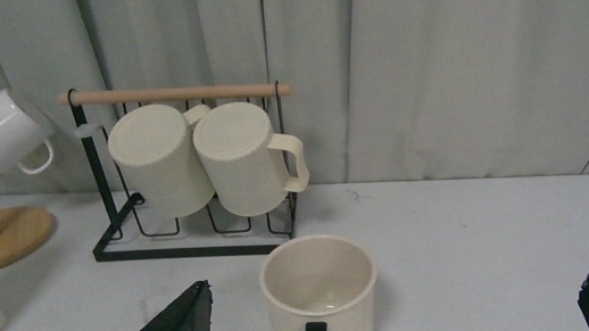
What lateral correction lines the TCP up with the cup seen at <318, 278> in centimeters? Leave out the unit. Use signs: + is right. -2.9
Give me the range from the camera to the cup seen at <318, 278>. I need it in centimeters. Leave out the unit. 42.1
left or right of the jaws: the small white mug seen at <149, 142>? left
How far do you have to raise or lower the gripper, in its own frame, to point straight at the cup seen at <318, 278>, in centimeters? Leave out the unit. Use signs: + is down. 21.8
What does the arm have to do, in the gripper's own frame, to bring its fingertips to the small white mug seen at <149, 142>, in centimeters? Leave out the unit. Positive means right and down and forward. -18.0, 10.3, 29.2
